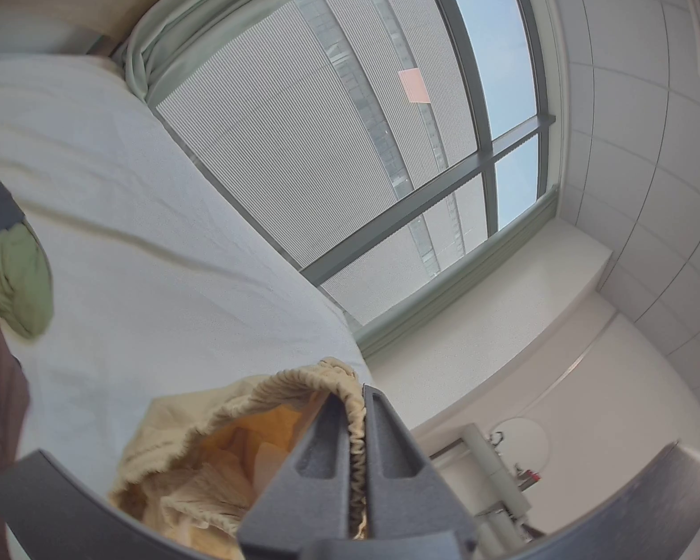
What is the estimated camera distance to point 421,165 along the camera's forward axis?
4.606ft

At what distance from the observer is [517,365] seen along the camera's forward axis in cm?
206.1

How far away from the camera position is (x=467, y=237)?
188.9cm

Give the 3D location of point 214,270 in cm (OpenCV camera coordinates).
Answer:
(-37.1, -2.3, 57.8)

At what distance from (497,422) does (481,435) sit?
0.384m

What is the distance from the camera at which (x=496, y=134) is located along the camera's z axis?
144.6 cm

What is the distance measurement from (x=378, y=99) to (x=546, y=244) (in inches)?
90.55

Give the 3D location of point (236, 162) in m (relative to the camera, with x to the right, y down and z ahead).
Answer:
(-0.569, -0.580, 0.990)

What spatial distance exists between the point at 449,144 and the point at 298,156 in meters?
1.045

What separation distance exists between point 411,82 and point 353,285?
1.374 meters

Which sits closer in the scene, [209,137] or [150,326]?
[150,326]

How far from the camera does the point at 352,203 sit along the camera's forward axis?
1404 mm

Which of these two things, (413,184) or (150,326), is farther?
(413,184)

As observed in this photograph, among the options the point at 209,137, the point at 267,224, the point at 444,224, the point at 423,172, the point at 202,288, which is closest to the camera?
the point at 202,288

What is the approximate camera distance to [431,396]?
1.795 m

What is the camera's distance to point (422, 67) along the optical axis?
964mm

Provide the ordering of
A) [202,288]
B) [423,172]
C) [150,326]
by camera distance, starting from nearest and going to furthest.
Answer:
[150,326] → [202,288] → [423,172]

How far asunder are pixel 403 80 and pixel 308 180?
790 mm

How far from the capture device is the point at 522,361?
6.689 feet

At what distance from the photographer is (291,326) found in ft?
2.699

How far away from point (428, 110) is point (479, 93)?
1.455ft

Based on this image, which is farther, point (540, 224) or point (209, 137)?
point (540, 224)

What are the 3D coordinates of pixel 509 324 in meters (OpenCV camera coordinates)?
(1.445, 0.416, 1.817)
